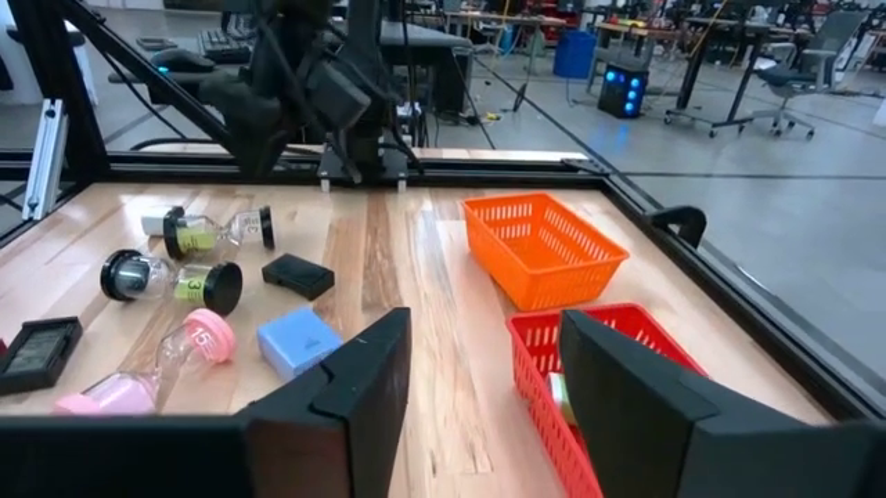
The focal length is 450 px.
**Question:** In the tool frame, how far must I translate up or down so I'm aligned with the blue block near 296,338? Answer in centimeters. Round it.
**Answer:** Down 12 cm

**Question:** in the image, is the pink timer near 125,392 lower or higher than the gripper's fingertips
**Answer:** Lower

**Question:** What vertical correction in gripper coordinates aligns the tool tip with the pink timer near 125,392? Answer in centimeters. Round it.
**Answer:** Down 12 cm

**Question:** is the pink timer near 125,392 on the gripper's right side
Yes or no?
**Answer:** No

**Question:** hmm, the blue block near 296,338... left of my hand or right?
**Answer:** Left

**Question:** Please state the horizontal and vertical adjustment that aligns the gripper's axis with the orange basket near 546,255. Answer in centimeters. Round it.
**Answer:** Right 11 cm; down 13 cm

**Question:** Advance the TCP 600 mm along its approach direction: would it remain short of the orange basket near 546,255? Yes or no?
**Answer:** No

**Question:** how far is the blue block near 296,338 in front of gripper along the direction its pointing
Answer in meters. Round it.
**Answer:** About 0.19 m

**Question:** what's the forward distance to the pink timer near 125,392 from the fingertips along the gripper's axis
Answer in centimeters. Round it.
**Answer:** About 13 cm

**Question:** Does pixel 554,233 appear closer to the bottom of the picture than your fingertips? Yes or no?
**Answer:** No

